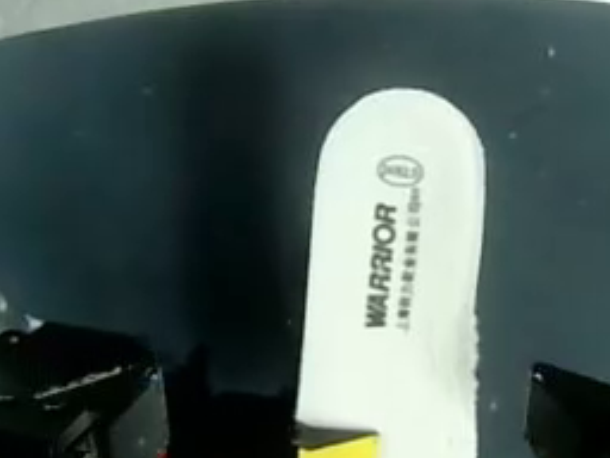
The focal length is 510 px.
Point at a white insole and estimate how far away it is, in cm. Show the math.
Pixel: (389, 327)
Opposite edges: (306, 329), (475, 333)
Apparent span = √((475 − 306)² + (333 − 329)²) = 169 px
Physical span ≈ 7.0 cm
Distance from the camera = focal length × physical span / apparent span = 510 × 7.0 / 169 = 21.1 cm
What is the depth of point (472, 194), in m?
0.190
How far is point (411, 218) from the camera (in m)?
0.194
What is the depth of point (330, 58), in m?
0.343
